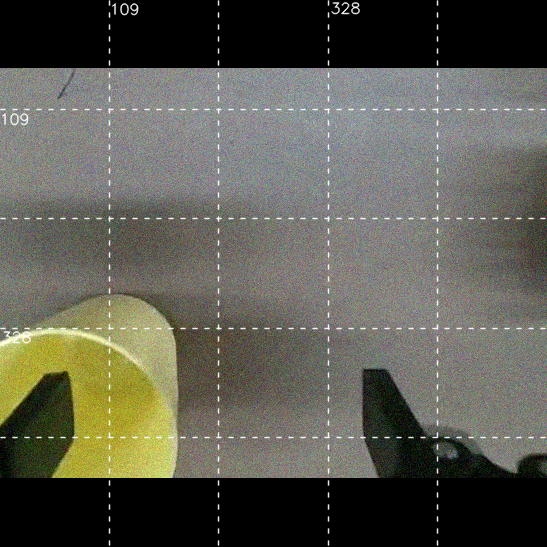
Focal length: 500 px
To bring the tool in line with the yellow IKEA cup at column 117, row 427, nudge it left.
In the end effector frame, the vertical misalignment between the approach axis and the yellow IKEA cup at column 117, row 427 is 5.1 cm down.
